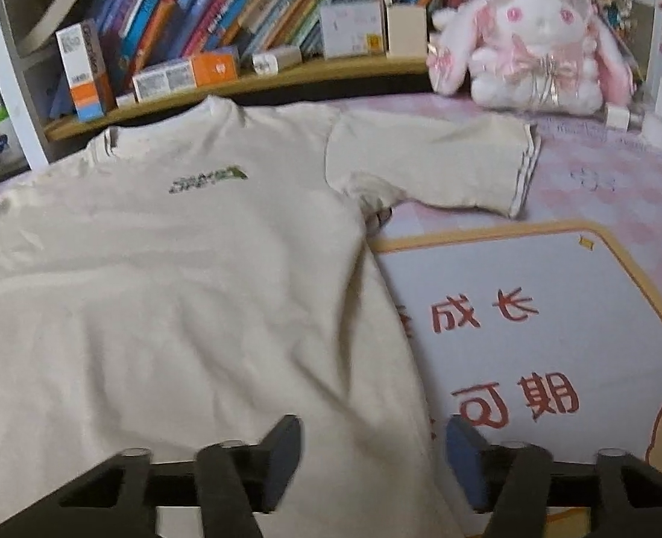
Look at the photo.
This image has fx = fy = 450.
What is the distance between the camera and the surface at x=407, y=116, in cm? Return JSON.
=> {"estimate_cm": 46.1}
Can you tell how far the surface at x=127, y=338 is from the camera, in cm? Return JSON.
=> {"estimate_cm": 25.9}
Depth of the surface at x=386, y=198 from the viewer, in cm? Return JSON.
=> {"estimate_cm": 33.1}
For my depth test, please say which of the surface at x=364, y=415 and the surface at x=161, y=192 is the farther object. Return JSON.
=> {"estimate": "surface at x=161, y=192"}
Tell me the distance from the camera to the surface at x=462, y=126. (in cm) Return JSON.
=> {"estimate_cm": 41.9}
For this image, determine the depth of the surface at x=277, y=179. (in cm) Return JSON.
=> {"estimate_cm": 38.6}
